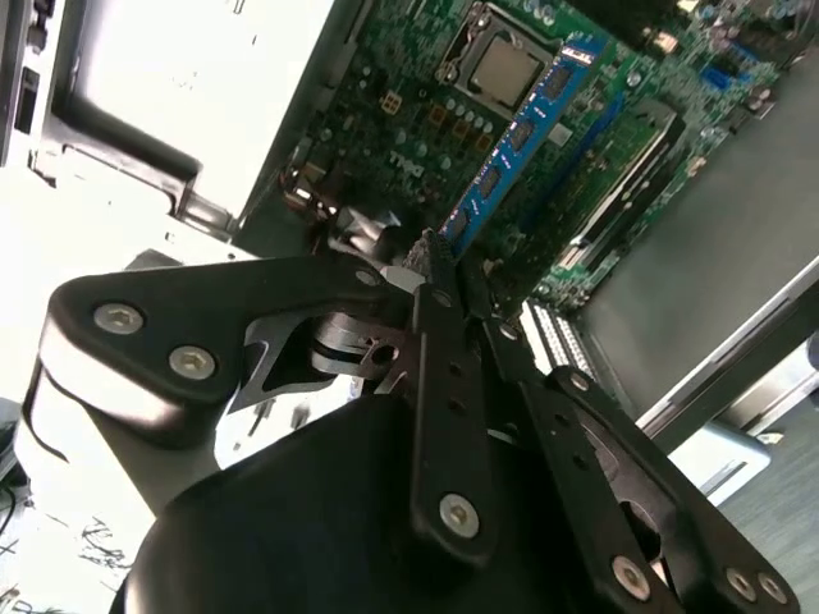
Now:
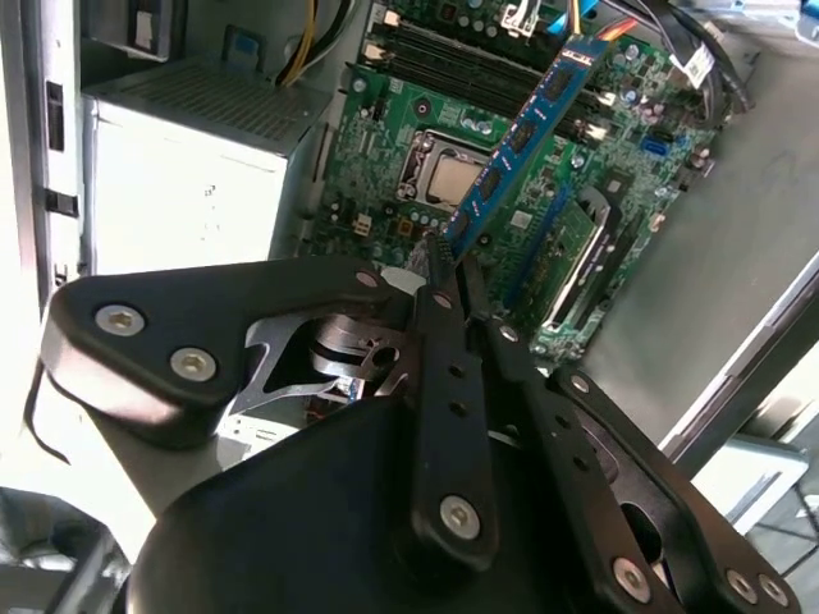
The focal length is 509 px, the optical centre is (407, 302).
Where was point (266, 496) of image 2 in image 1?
on the gripper
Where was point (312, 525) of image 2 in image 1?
on the gripper
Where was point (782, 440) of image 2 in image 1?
[750, 433]
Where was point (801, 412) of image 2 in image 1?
[772, 408]
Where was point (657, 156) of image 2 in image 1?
[714, 90]
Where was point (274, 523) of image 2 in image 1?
on the gripper
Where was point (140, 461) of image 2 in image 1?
on the gripper
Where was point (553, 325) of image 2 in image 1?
[582, 243]
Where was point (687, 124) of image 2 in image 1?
[758, 55]
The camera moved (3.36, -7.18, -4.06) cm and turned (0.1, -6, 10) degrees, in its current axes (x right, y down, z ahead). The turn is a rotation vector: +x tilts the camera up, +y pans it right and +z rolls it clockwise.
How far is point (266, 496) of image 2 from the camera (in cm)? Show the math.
Same point in image 1: it moves with the camera, so can't triangulate
Estimated depth ~ 6.5 cm
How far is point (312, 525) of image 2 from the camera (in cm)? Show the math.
Same point in image 1: it moves with the camera, so can't triangulate
Estimated depth ~ 6.5 cm
